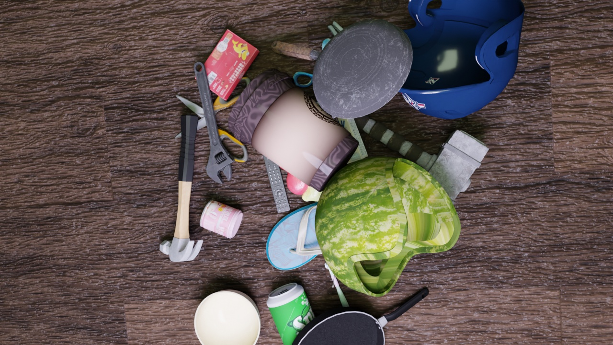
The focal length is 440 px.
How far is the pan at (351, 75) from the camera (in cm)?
85.9
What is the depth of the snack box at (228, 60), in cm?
97.8
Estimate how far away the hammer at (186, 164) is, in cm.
98.5
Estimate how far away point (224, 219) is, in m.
0.959
